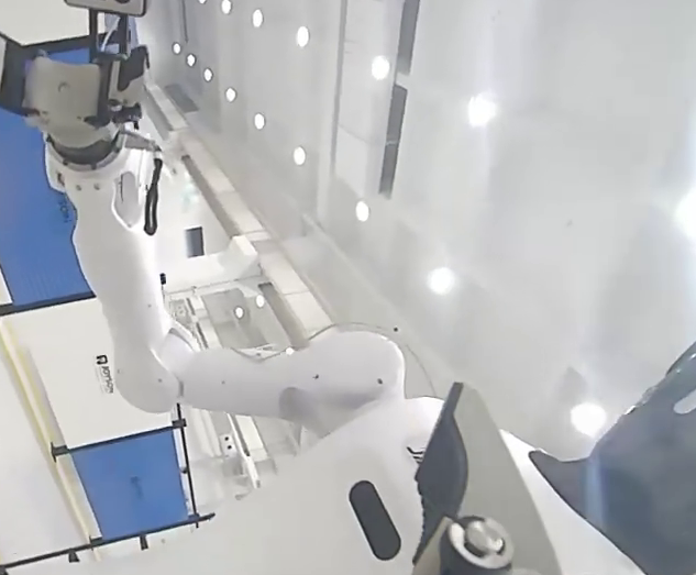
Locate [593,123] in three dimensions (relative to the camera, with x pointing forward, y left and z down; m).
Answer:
(4.484, -1.703, -1.145)

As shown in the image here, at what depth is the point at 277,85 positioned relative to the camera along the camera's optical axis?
22.427ft

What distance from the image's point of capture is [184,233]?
6.285m

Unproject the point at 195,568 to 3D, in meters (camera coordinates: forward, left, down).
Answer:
(0.411, 0.124, 0.241)

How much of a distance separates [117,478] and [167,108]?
4.753 meters

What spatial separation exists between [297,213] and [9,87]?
22.903 ft

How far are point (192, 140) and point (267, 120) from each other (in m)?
1.012

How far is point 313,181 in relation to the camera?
693.4 cm

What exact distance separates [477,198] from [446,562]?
17.806ft

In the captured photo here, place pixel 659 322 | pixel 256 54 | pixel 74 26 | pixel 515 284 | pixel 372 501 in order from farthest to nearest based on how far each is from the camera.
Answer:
pixel 256 54 → pixel 515 284 → pixel 659 322 → pixel 74 26 → pixel 372 501

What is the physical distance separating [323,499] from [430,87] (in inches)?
212.10

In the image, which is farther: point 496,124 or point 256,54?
point 256,54

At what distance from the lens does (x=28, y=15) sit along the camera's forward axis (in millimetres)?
2373

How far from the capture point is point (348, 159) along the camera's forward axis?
6.367 metres

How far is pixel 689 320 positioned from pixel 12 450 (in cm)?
468.4

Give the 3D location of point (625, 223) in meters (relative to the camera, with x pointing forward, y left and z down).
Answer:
(4.477, -1.946, -0.432)

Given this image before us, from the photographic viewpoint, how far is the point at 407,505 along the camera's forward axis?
395mm

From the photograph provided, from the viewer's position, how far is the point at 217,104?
7.236 meters

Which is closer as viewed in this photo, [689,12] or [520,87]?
[689,12]

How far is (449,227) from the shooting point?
5633 millimetres

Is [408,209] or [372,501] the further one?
[408,209]

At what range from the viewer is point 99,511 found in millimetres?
3717

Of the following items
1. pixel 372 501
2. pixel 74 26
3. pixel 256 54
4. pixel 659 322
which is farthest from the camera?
pixel 256 54
